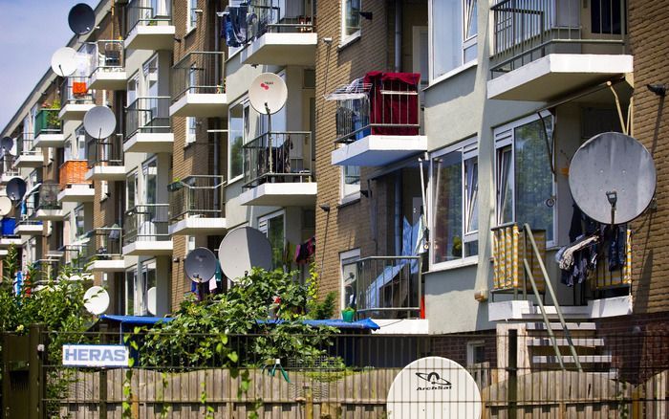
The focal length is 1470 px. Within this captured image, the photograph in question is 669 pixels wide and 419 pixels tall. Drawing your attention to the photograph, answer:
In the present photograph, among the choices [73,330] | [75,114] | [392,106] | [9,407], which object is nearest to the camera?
[9,407]

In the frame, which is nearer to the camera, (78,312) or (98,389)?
(98,389)

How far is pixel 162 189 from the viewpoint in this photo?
4412 cm

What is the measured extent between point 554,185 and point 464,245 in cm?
312

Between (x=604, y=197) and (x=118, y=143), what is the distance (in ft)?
115

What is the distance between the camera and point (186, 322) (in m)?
21.4

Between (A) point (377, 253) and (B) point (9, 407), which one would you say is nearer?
(B) point (9, 407)

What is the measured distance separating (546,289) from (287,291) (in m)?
6.54

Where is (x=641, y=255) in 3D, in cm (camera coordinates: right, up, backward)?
(368, -55, -1755)

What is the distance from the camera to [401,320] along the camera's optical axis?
23.5 m

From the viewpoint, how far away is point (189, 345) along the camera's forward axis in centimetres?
1669

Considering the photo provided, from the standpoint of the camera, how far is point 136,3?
45.5m

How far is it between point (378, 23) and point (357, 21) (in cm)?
189

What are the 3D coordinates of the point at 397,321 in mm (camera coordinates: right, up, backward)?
(1010, -1811, -23641)

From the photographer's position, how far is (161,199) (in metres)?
44.0

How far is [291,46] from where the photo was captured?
30031 millimetres

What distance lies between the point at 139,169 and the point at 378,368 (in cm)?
3207

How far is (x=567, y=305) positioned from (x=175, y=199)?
20.6 meters

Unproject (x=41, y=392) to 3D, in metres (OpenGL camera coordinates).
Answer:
(-2.73, -1.71, -13.66)

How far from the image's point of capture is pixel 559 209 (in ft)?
64.1

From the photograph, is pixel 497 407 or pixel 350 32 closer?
pixel 497 407

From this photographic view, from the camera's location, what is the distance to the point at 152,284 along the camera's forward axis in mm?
44656

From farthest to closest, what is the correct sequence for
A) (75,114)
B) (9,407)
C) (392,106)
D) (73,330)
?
(75,114) → (392,106) → (73,330) → (9,407)
